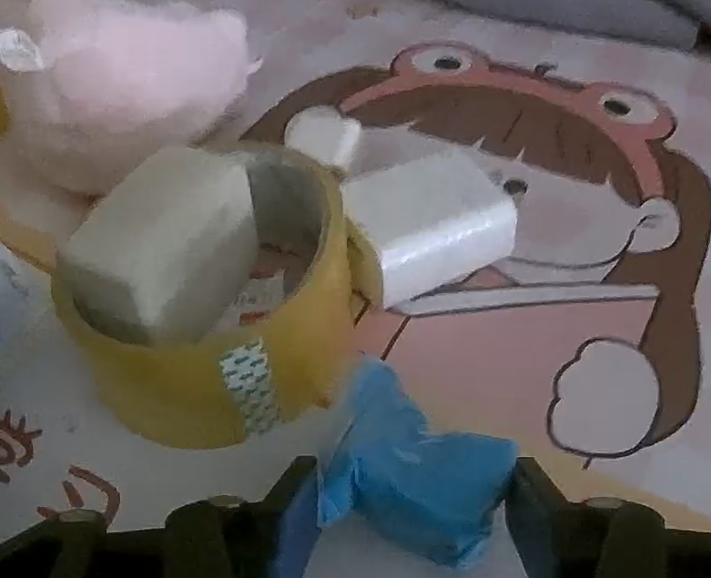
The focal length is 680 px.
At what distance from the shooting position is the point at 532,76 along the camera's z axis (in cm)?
32.3

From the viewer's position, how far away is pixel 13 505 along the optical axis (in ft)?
0.581

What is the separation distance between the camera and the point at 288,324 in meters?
0.168

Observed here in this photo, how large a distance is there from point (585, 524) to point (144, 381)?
0.117m

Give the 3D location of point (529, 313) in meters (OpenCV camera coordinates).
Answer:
(0.057, 0.008, 0.218)

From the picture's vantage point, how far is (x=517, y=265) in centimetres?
23.4

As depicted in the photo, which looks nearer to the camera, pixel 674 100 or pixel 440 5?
pixel 674 100

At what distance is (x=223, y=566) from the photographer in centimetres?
7.9

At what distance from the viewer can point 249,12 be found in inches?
15.13

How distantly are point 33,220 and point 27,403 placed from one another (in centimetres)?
9.5

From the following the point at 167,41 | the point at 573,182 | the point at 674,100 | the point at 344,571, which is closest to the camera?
the point at 344,571

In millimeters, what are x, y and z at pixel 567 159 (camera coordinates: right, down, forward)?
(89, -55, 274)

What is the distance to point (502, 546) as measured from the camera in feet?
0.542

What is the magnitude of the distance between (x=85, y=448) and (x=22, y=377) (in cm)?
4.0

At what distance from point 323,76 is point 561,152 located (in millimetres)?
123

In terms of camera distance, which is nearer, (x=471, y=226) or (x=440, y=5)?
(x=471, y=226)

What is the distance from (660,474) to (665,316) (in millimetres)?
62

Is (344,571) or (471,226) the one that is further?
(471,226)

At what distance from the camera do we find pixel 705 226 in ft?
0.805

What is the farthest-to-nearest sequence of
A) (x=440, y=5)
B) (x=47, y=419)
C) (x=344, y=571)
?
1. (x=440, y=5)
2. (x=47, y=419)
3. (x=344, y=571)

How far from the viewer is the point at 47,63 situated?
21.5 centimetres

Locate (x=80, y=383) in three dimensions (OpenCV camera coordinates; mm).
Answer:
(-90, 30, 207)

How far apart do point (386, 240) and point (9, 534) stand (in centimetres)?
14.5
